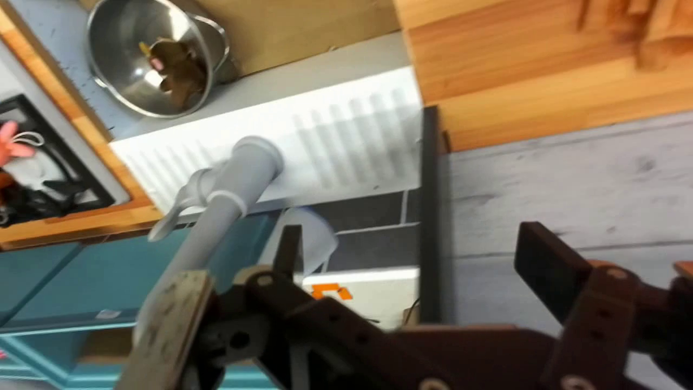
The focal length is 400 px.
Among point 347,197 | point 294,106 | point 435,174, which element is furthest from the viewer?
point 347,197

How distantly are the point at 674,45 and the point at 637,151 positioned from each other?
0.07 metres

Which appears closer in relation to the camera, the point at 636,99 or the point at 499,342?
the point at 499,342

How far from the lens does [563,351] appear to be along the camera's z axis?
0.08 metres

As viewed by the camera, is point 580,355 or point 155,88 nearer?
point 580,355

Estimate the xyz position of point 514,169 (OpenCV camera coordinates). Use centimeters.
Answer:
(11.9, -1.8, 28.2)

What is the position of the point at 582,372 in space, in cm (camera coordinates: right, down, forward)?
(4.2, 3.2, 7.1)

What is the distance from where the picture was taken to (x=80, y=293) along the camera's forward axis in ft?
1.18

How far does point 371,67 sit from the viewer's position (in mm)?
323

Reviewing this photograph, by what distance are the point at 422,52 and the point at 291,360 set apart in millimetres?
252

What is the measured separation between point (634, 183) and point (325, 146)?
229mm

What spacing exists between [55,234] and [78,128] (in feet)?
0.68

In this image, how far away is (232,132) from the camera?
0.37 metres

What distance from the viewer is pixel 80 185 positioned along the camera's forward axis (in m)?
0.43

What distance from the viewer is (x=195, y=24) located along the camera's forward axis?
0.36 metres

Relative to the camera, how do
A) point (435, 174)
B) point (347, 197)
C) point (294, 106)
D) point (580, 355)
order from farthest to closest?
point (347, 197) → point (294, 106) → point (435, 174) → point (580, 355)

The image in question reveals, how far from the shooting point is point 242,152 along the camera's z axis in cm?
36.0

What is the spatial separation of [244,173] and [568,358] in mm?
303

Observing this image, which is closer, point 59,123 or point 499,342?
point 499,342

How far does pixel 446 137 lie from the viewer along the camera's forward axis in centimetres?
32.6

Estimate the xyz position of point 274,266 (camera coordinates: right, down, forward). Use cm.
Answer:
(-2.2, 2.2, 12.5)

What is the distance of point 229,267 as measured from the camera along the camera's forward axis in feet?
1.04

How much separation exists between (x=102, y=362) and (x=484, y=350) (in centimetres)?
41.8
